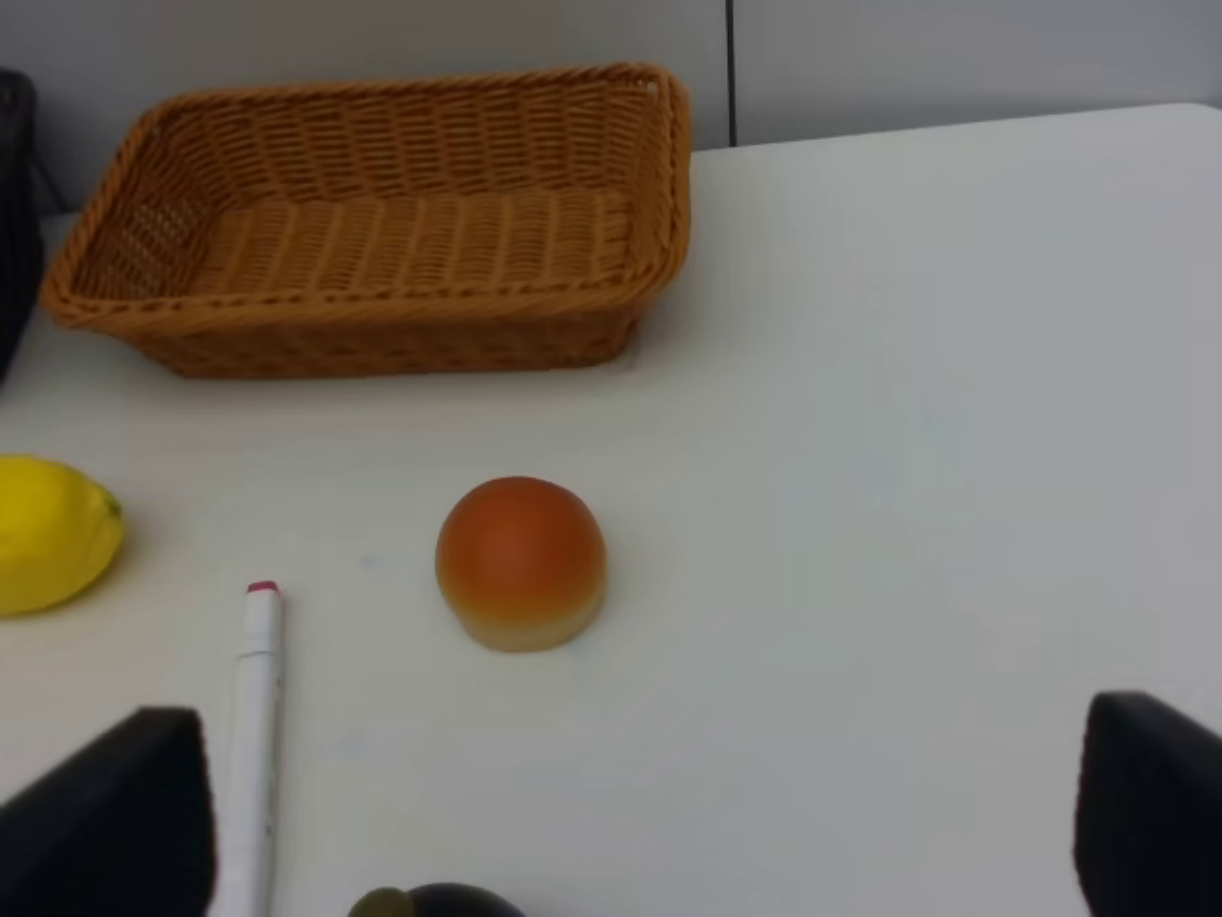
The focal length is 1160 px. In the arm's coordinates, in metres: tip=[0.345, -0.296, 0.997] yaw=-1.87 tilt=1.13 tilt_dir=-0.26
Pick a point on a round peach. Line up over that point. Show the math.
Round peach: pixel (520, 564)
Going straight down, the gripper lands: below the image
Error right in the image ≈ -0.047 m
Error up in the image ≈ 0.189 m
Image right, in the arm's axes = (cos(yaw), sin(yaw)) = (cos(-1.87), sin(-1.87)) = (-0.295, -0.956)
Image up, in the arm's axes = (-sin(yaw), cos(yaw)) = (0.956, -0.295)
Move = error right × image right + error up × image up = -0.047 × (-0.295, -0.956) + 0.189 × (0.956, -0.295) = (0.195, -0.011) m
Goal = tip + move = (0.345, -0.296) + (0.195, -0.011) = (0.540, -0.307) m
Length of the move = √(0.195² + (-0.011)²) = 0.195 m
Lined up before moving (within 0.02 m)? 0.195 ≥ 0.02, so no
